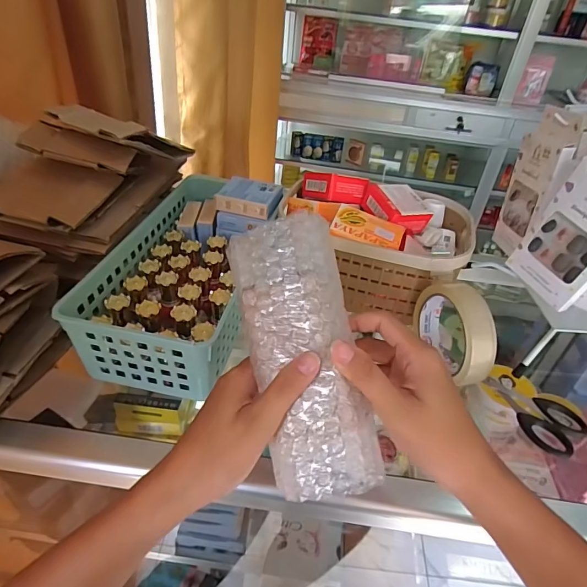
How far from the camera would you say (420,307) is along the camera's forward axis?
0.426 m

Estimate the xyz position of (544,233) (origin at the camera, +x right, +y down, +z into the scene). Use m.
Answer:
(0.230, -0.055, 0.378)

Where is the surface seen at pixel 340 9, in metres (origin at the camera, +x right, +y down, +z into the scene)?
(0.189, -1.154, 1.681)

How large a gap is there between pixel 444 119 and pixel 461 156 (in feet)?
0.992

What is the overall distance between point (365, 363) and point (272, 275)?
8.0cm

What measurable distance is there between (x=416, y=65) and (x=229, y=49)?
3.747 ft

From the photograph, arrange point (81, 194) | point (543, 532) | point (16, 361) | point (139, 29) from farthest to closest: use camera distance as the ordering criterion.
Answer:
point (139, 29) > point (81, 194) > point (16, 361) > point (543, 532)

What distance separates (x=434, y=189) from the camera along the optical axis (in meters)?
1.808

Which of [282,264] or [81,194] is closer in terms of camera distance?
[282,264]

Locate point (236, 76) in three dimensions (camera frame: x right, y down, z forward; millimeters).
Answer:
(-146, -555, 1057)

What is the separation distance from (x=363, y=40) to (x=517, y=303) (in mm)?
1652

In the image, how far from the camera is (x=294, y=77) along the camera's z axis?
1.796 metres

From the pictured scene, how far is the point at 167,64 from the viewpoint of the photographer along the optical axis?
0.938m

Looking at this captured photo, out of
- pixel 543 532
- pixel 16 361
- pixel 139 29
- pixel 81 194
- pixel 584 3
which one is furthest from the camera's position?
pixel 584 3

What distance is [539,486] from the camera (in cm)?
52.3

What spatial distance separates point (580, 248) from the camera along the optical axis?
0.356 m

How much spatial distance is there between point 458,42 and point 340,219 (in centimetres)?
160.5

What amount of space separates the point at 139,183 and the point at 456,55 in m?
1.653

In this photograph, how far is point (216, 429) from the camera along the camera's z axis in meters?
0.252

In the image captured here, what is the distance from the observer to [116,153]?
1.396ft

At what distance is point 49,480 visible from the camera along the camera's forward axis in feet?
1.322

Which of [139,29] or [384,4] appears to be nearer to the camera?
[139,29]

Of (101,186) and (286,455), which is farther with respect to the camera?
(101,186)
